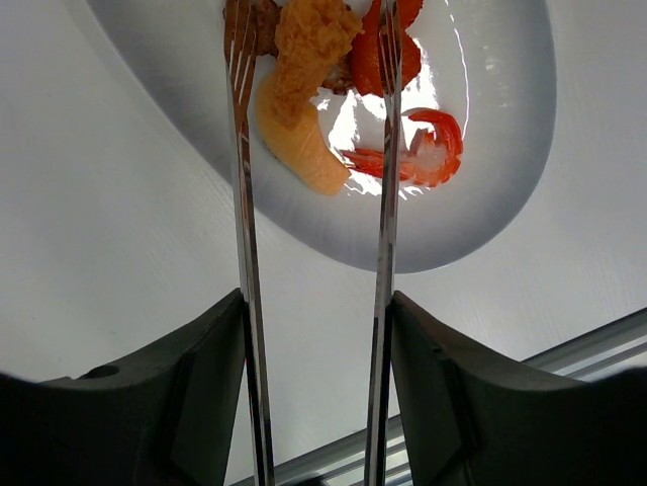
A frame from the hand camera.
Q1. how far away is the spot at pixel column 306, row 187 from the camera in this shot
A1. ~24.7 cm

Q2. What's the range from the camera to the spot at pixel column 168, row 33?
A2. ~20.8 cm

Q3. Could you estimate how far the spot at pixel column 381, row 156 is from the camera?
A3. ~24.4 cm

